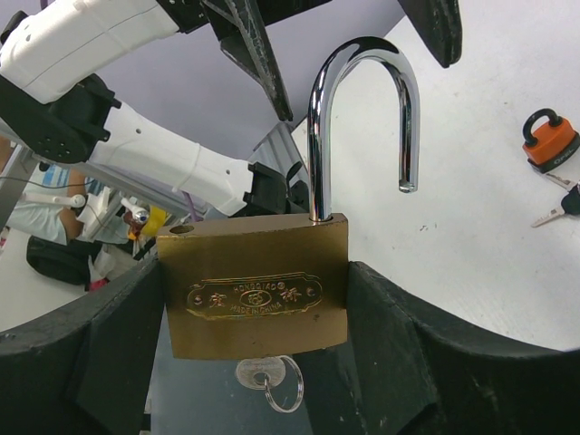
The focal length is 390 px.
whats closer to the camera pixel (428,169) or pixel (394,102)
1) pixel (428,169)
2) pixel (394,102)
1)
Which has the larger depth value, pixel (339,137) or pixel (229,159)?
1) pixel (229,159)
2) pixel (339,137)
2)
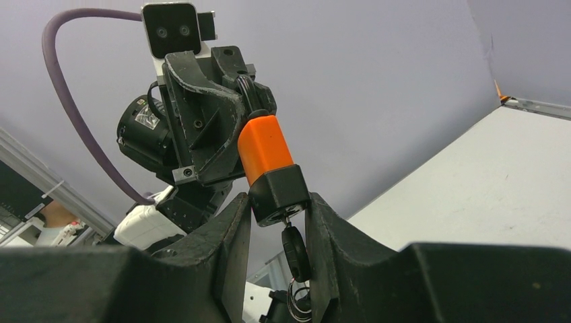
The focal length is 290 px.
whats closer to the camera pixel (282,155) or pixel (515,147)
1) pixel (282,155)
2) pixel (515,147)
1)
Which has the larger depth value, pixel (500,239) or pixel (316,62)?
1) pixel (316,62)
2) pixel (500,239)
1)
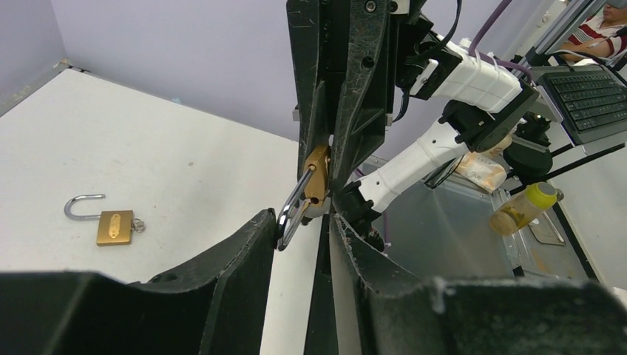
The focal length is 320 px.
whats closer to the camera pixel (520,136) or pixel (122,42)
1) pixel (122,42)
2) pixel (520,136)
1)
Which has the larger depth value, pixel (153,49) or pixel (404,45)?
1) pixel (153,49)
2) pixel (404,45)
1)
